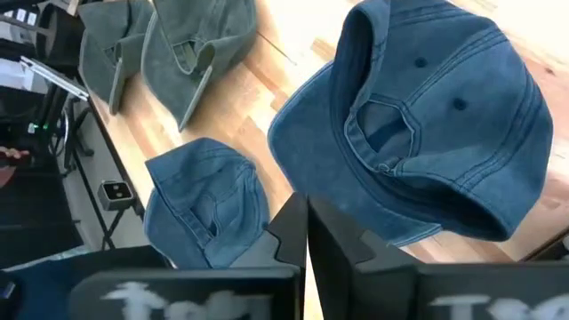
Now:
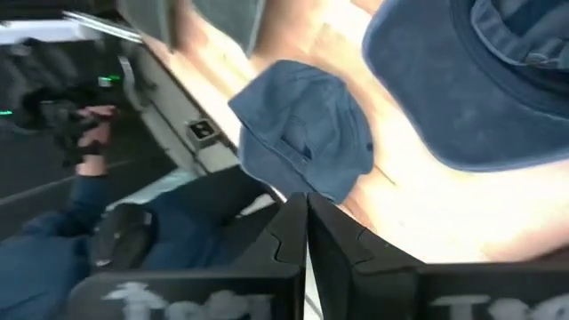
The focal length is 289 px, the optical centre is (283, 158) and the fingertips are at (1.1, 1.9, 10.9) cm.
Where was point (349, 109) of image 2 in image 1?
[254, 189]
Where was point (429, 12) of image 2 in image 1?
[318, 122]
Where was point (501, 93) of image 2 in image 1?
[364, 192]
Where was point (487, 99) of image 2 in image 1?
[354, 194]
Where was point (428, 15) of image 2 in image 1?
[316, 123]
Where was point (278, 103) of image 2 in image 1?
[194, 175]
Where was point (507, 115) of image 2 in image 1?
[366, 208]
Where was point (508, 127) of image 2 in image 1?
[367, 218]
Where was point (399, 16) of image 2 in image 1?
[295, 118]
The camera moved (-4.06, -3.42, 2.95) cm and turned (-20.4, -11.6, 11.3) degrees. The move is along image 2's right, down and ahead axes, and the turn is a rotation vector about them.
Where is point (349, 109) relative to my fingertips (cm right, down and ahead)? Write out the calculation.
Match in image 1: (254, 189)
Lens distortion: small
Corrected for the turn = (254, 189) rotated by (20.4, 11.6, -11.3) degrees = (309, 84)
Parallax in x = 309 - 349 = -40 px
Pixels from centre = 309 - 283 = 26 px
Depth = (focal length * move right - pixels from centre * move ahead) / parallax = (289 * (-4.06) - 26 * 2.95) / (-40) = (-1173.34 - 76.7) / (-40) = -1250.04 / (-40) = 31.3 cm
Right of the camera = (x - centre x) * depth / focal length = (349 - 283) * 31.3 / 289 = 7.1 cm
Down from the camera = (y - centre y) * depth / focal length = (109 - 158) * 31.3 / 289 = -5.3 cm
Offset = (right, down, depth) - fingertips = (7.1, -5.3, 31.3) - (1.1, 1.9, 10.9) = (6.0, -7.2, 20.4) cm
Between the fingers? no
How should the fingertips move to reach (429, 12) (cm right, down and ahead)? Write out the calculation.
Match in image 1: (318, 122)
Lens distortion: small
Corrected for the turn = (318, 122) rotated by (20.4, 11.6, -11.3) degrees = (368, -11)
Parallax in x = 368 - 429 = -61 px
Pixels from centre = 368 - 283 = 85 px
Depth = (focal length * move right - pixels from centre * move ahead) / parallax = (289 * (-4.06) - 85 * 2.95) / (-61) = (-1173.34 - 250.75) / (-61) = -1424.09 / (-61) = 23.3 cm
Right of the camera: about 12.0 cm
Down from the camera: about -11.8 cm
Offset = (right, down, depth) - fingertips = (12.0, -11.8, 23.3) - (1.1, 1.9, 10.9) = (10.9, -13.7, 12.4) cm
Between the fingers? no
